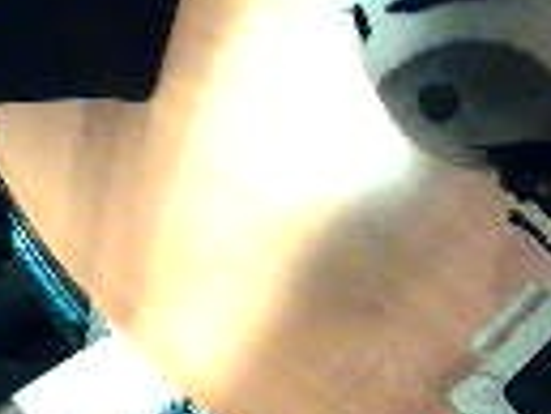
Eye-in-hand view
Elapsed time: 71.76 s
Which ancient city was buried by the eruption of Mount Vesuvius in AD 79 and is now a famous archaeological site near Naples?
The city was Pompeii.
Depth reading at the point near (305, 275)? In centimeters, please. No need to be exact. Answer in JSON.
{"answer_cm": 14}
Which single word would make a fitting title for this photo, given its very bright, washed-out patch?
Glare
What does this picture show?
A blurry close-up shows a tan surface with a bright glare across it, a rounded grey part at the upper right, and dark, white and blue-green shapes around the edges.
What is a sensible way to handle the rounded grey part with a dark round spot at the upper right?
Gently, without forcing it
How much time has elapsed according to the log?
The elapsed time is 71.76 seconds.
